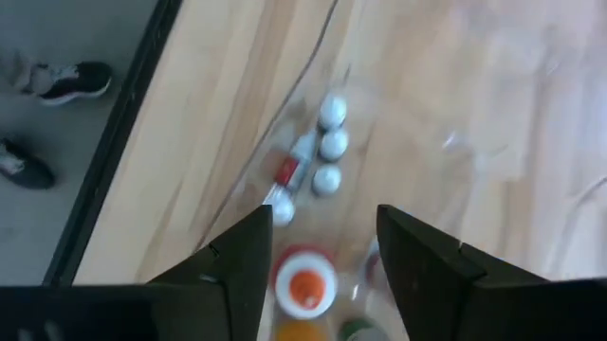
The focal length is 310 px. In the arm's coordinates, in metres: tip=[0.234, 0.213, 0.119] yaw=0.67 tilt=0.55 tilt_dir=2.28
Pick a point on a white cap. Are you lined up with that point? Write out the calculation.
White cap: at (334, 108)
Where the gripper would land: (320, 224)
Error right in the picture ~ 0.008 m
Error up in the picture ~ 0.076 m
Picture right, in the arm's axes = (cos(yaw), sin(yaw)) = (cos(0.67), sin(0.67)) = (0.784, 0.621)
Picture up, in the arm's axes = (-sin(yaw), cos(yaw)) = (-0.621, 0.784)
Move = error right * picture right + error up * picture up = 0.008 * (0.784, 0.621) + 0.076 * (-0.621, 0.784) = (-0.041, 0.065) m
New position = tip + move = (0.234, 0.213) + (-0.041, 0.065) = (0.193, 0.278) m
Length of the move = sqrt((-0.041)**2 + 0.065**2) = 0.077 m
Lined up (within 0.02 m)? 0.077 >= 0.02, so no
